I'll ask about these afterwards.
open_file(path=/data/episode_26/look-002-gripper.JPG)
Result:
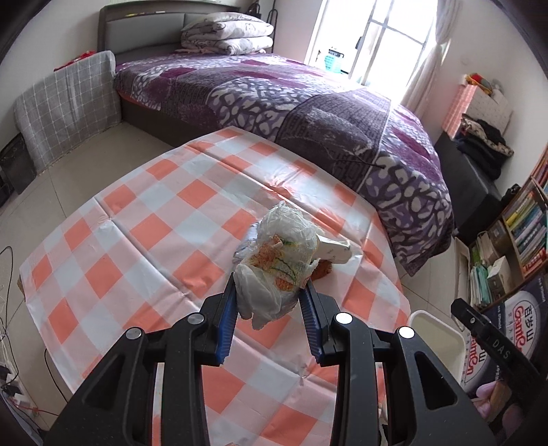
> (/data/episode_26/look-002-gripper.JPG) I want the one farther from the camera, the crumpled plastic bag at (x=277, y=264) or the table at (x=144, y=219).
The table.
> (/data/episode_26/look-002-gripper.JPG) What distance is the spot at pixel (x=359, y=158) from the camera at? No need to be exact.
477 mm.
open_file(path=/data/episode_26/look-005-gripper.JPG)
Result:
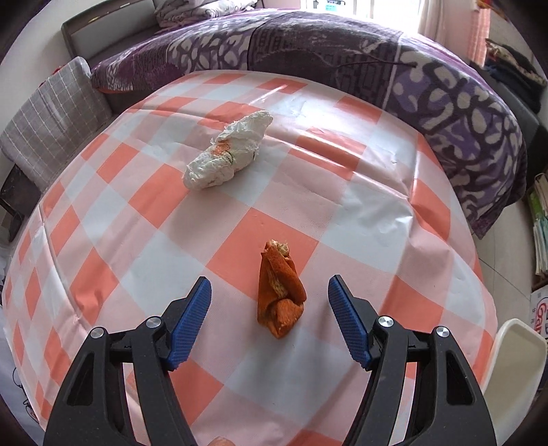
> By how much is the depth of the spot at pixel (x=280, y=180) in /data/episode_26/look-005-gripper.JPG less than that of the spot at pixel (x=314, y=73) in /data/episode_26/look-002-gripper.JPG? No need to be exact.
949 mm.
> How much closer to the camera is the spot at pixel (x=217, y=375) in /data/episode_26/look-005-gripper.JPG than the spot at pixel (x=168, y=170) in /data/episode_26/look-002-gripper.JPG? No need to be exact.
290 mm.
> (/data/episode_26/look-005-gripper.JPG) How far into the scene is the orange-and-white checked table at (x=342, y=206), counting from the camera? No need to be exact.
147 mm.
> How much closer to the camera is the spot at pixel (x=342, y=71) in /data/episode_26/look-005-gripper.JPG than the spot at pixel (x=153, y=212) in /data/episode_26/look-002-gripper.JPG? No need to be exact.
80 mm.
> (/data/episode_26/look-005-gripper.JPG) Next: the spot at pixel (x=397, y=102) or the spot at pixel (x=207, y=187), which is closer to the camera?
The spot at pixel (x=207, y=187).
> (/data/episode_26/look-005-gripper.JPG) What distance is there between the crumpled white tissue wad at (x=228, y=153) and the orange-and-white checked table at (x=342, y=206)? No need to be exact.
94 mm.
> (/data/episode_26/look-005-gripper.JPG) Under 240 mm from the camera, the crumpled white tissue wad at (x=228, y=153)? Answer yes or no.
Yes.
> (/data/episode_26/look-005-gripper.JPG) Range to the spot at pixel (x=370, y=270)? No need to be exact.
122 mm.
